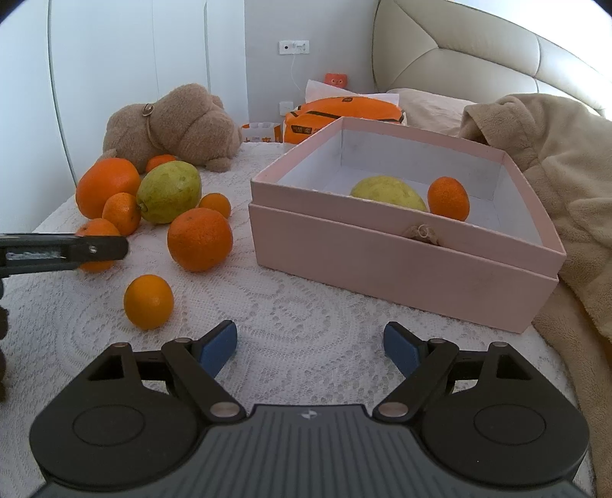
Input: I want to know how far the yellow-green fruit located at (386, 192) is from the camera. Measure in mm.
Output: approximately 176mm
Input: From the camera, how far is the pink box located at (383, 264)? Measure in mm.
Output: approximately 165mm
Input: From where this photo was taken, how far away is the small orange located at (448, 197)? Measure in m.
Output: approximately 0.225m
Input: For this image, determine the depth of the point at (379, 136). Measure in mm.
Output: approximately 300mm
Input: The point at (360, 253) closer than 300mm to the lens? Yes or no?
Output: yes
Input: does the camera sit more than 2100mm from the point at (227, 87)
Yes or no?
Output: no
